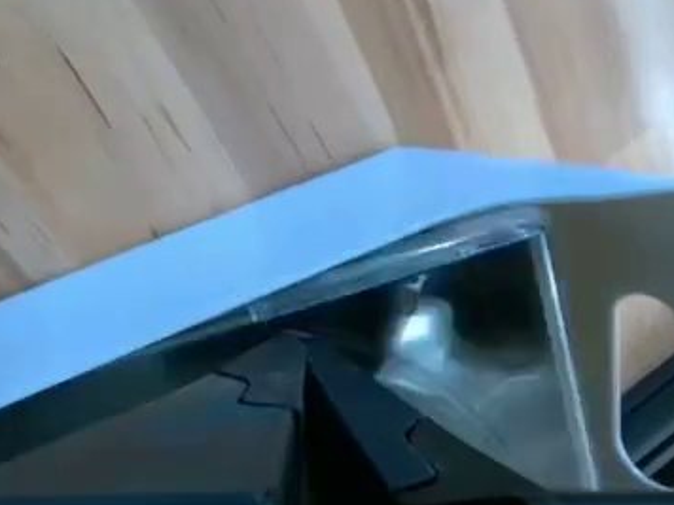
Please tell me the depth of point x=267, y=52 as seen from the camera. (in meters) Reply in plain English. The camera sees point x=267, y=52 at a depth of 0.148 meters.
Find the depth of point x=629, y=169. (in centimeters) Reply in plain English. Point x=629, y=169 appears at a camera distance of 21.9 centimeters.
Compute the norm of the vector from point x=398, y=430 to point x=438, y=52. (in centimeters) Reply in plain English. The distance separating point x=398, y=430 and point x=438, y=52 is roughly 12.5 centimeters.
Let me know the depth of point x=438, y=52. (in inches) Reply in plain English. Point x=438, y=52 has a depth from the camera of 6.7 inches.
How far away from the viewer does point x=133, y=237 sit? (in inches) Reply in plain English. The camera is separated from point x=133, y=237 by 5.8 inches.
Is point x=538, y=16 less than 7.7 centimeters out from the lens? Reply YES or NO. NO.
